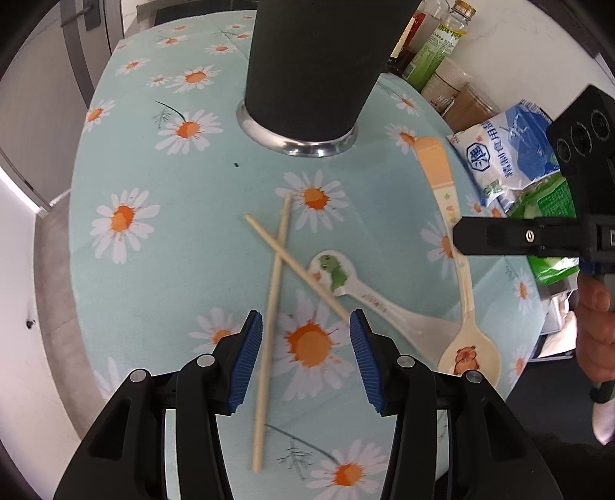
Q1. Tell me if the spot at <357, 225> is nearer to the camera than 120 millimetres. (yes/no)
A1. no

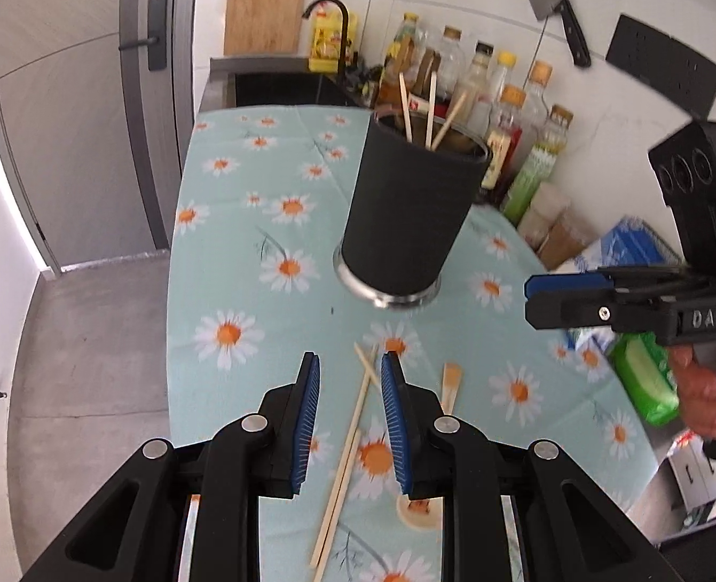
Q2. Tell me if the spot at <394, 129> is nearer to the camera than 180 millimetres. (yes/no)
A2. no

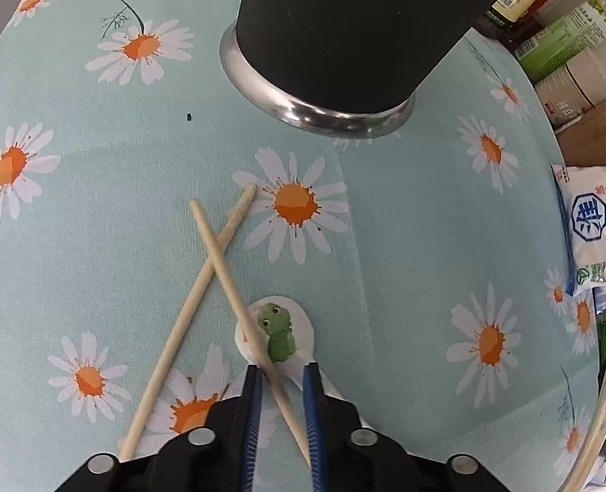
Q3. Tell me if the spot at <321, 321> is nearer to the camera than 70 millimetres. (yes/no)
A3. no

